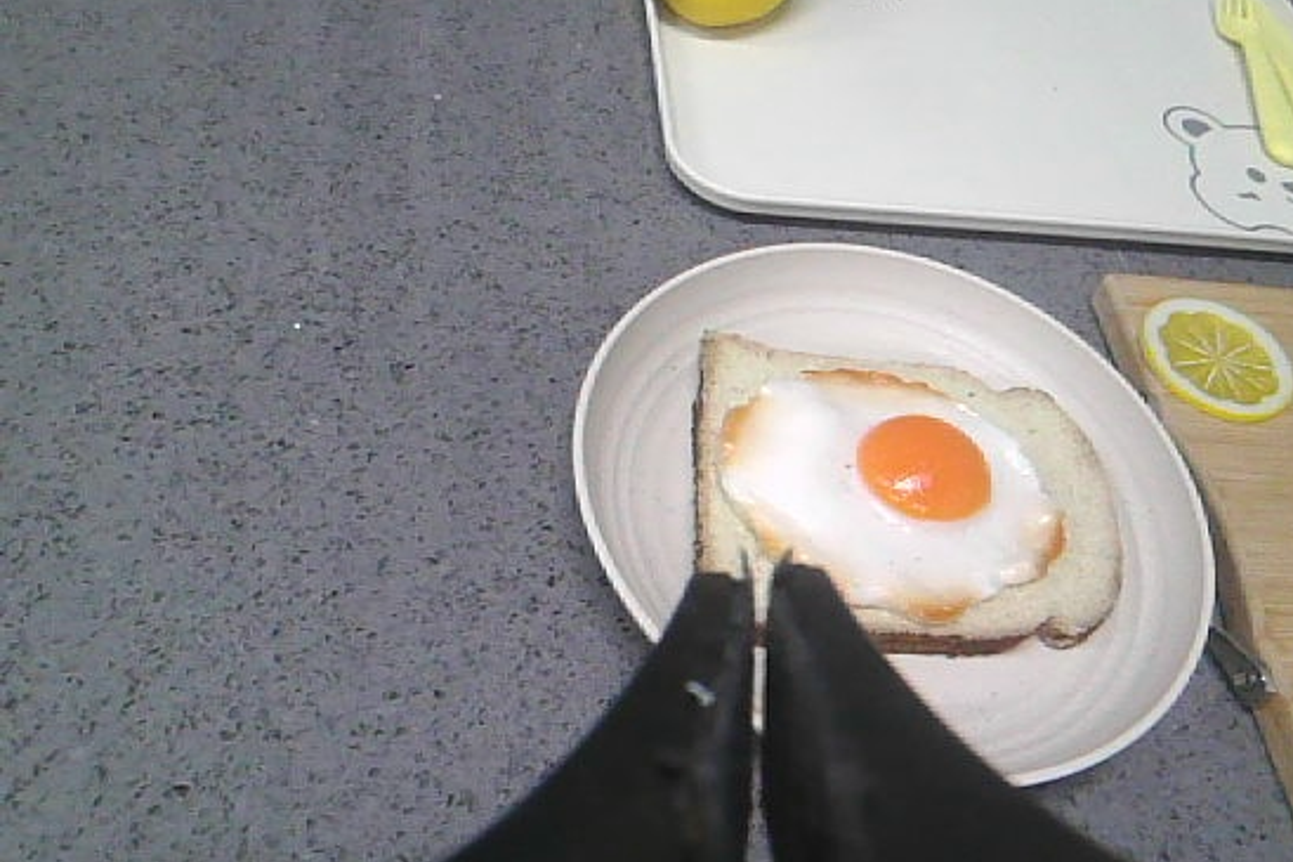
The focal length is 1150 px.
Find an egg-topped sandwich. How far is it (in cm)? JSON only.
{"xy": [940, 492], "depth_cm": 34.6}
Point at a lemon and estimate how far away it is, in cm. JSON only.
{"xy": [1209, 350], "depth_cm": 43.4}
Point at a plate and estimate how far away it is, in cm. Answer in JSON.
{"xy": [1041, 712], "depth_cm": 32.9}
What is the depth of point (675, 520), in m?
0.35
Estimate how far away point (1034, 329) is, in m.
0.41
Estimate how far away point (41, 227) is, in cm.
37.4
